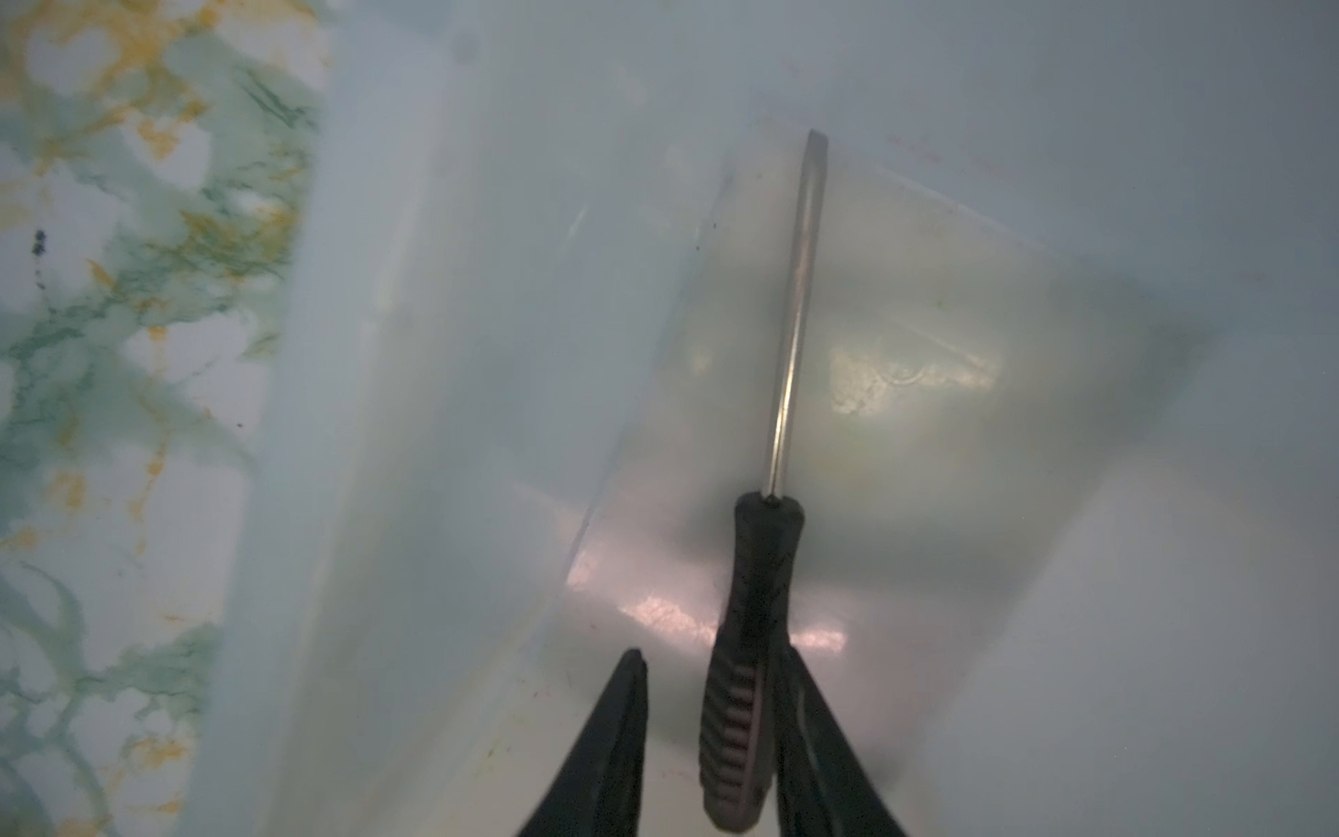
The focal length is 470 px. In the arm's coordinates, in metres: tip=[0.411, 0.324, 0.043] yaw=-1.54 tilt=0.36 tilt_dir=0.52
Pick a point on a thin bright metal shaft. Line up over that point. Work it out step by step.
Thin bright metal shaft: pixel (816, 149)
Where the gripper would land: (711, 597)
Error right in the picture ≈ 0.023 m
Error up in the picture ≈ 0.097 m
Picture right, in the arm's axes = (cos(yaw), sin(yaw)) = (cos(-1.54), sin(-1.54)) = (0.031, -1.000)
Picture up, in the arm's axes = (-sin(yaw), cos(yaw)) = (1.000, 0.031)
Move = error right · picture right + error up · picture up = 0.023 · (0.031, -1.000) + 0.097 · (1.000, 0.031) = (0.098, -0.020) m
New position = tip + move = (0.411, 0.324) + (0.098, -0.020) = (0.509, 0.304) m
Length of the move = √(0.098² + (-0.020)²) = 0.100 m
Already lined up (within 0.02 m)? 0.100 ≥ 0.02, so no
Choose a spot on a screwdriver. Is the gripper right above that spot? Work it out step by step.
Screwdriver: pixel (736, 742)
Where the gripper would land: (711, 597)
Error right in the picture ≈ 0.008 m
Error up in the picture ≈ -0.020 m
Picture right, in the arm's axes = (cos(yaw), sin(yaw)) = (cos(-1.54), sin(-1.54)) = (0.031, -1.000)
Picture up, in the arm's axes = (-sin(yaw), cos(yaw)) = (1.000, 0.031)
Move = error right · picture right + error up · picture up = 0.008 · (0.031, -1.000) + (-0.020) · (1.000, 0.031) = (-0.020, -0.009) m
New position = tip + move = (0.411, 0.324) + (-0.020, -0.009) = (0.391, 0.315) m
Length of the move = √((-0.020)² + (-0.009)²) = 0.022 m
Lined up (within 0.02 m)? 0.022 ≥ 0.02, so no
